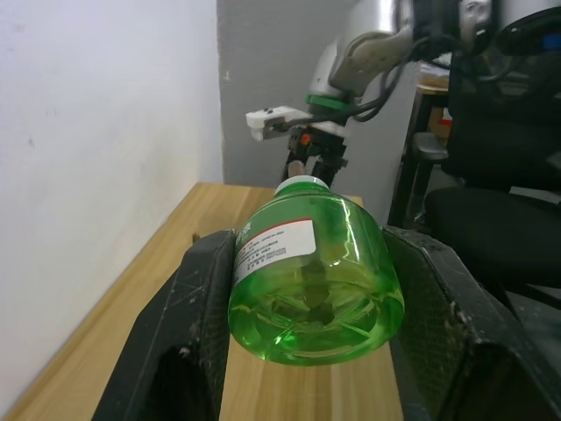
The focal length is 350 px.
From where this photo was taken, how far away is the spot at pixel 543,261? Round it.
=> 83 centimeters
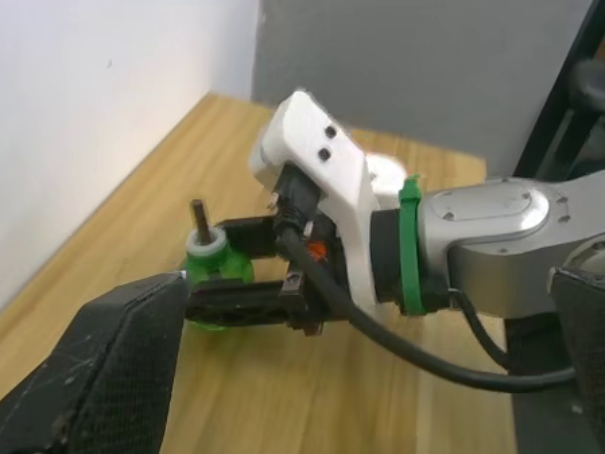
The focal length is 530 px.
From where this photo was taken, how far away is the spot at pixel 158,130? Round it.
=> 48 centimeters
